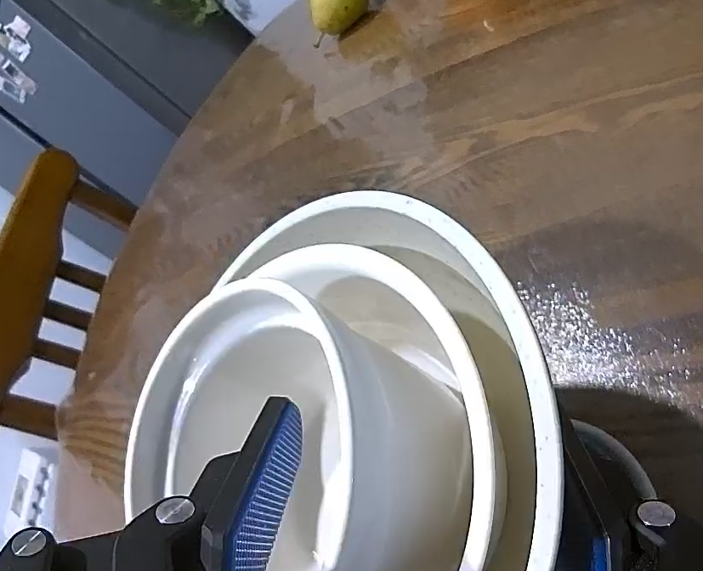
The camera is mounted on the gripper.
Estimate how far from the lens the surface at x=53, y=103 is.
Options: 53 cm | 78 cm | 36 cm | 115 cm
115 cm
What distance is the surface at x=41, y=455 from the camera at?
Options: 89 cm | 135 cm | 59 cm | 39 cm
135 cm
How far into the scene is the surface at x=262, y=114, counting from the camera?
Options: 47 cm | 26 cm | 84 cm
47 cm
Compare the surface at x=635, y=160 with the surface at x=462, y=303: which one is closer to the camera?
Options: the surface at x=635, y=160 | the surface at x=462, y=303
the surface at x=462, y=303
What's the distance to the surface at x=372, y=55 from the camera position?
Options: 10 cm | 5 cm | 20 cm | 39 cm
39 cm
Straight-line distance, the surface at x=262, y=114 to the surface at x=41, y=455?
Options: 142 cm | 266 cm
142 cm
